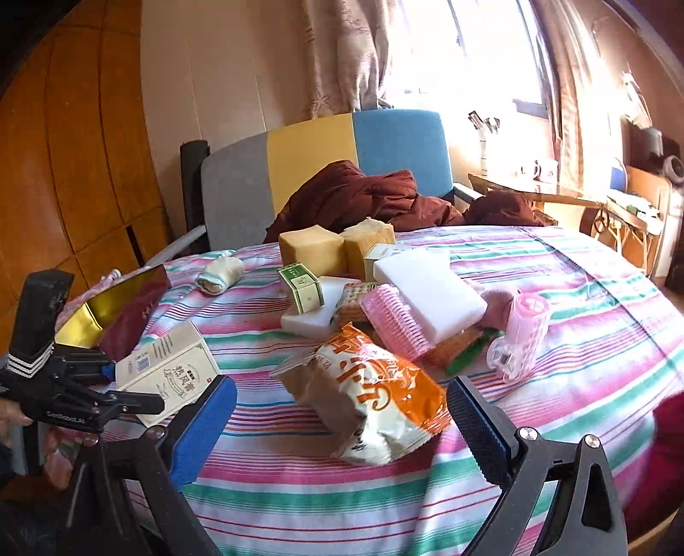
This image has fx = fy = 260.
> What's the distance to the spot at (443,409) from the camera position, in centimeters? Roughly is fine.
15 centimeters.
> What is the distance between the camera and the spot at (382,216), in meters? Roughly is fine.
0.49 meters.
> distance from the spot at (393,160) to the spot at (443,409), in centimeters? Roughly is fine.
100 centimeters.
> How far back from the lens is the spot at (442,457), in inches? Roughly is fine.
5 inches.
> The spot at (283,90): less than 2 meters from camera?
Yes.
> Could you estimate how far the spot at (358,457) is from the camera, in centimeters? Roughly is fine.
13 centimeters.
